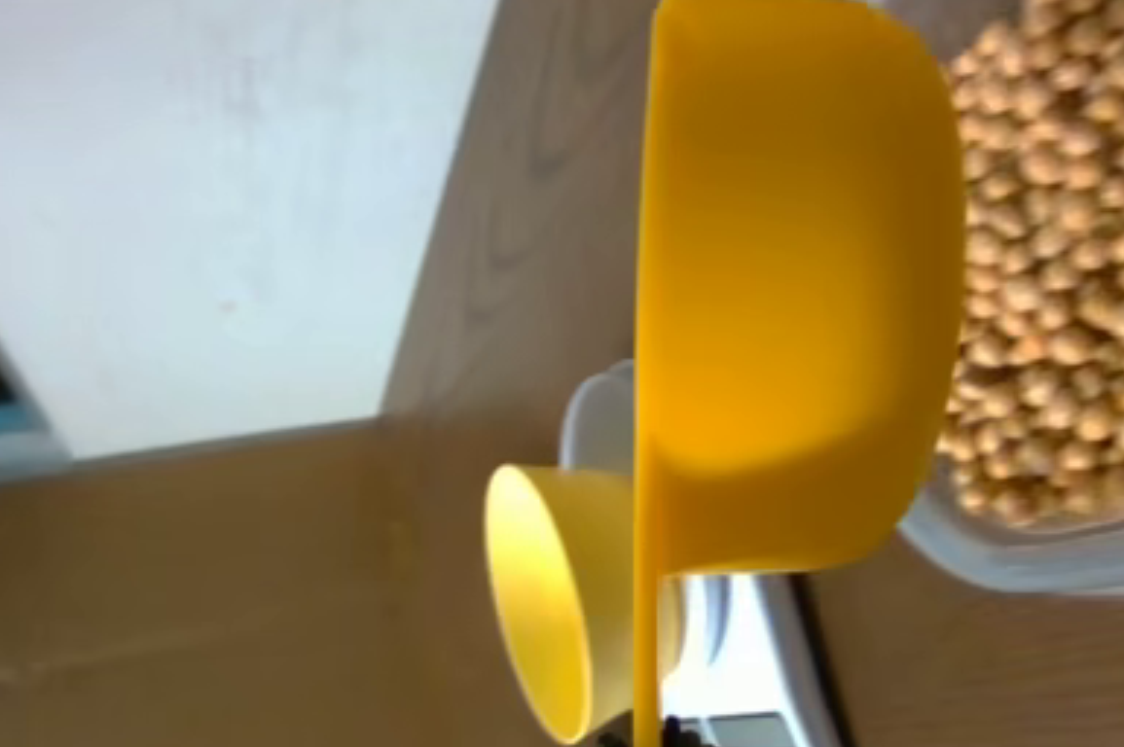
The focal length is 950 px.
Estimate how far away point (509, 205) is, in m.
0.592
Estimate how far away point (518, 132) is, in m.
0.557
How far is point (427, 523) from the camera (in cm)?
100.7
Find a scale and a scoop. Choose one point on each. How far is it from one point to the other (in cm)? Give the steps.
Scale: pixel (740, 693), depth ≈ 37.4 cm
Scoop: pixel (798, 176), depth ≈ 9.0 cm
Gap in the image plane ≈ 11.6 cm
Depth gap = 37.4 − 9.0 = 28.4 cm
Straight-line distance = √(gap in the image plane² + depth gap²) = √(11.6² + 28.4²) = 30.7 cm
